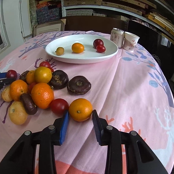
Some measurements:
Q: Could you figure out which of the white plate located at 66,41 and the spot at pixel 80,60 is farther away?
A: white plate located at 66,41
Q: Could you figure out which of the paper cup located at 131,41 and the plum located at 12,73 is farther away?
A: paper cup
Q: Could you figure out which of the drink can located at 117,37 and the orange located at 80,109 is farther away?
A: drink can
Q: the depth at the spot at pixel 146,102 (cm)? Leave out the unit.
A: 14.8
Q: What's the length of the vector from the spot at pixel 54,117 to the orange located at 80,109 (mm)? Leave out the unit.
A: 56
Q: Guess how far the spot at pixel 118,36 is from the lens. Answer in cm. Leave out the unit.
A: 29.2
